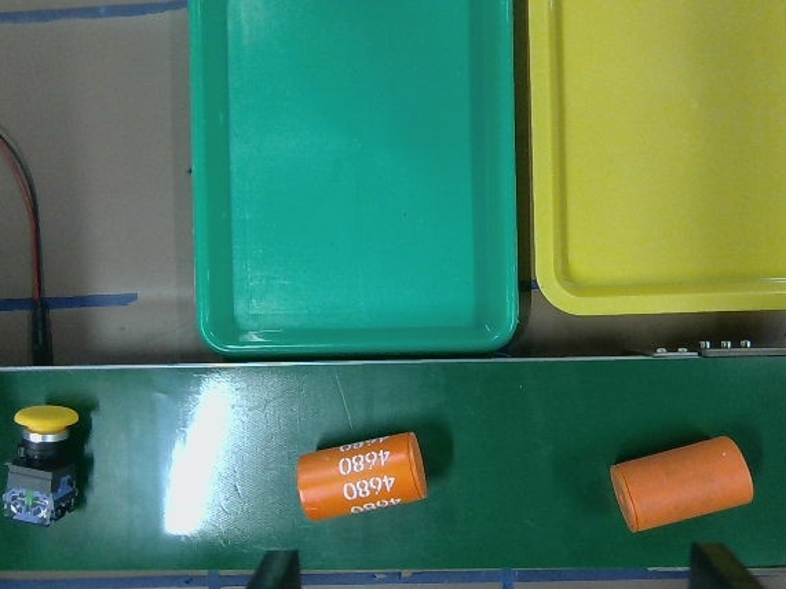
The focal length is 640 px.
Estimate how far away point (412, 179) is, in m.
0.52
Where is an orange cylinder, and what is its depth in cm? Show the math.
Pixel: (702, 478)
Edges: (618, 500), (747, 466)
Size in pixels = sqrt((747 - 618)^2 + (500 - 466)^2) = 133 px
Real size ≈ 8.9 cm
Depth = focal length * real size / size in pixels = 640 * 8.9 / 133 = 42.8 cm
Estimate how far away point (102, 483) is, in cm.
46.4
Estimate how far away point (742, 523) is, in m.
0.45
